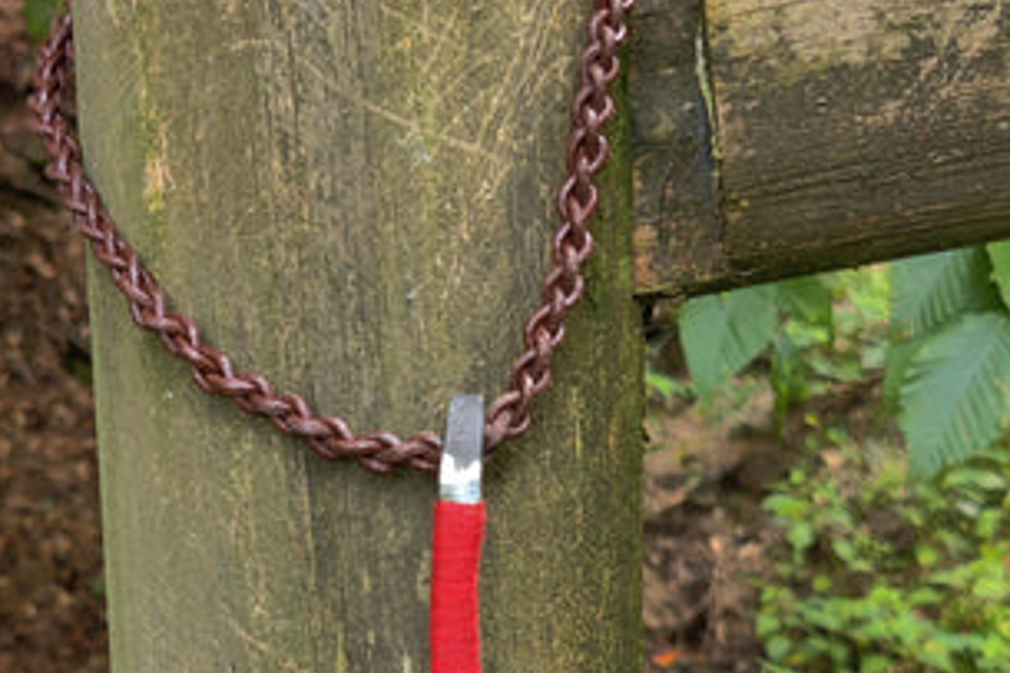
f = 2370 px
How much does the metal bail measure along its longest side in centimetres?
1.5 cm
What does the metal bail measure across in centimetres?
0.6 cm
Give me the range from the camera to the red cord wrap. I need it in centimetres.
36.1 cm
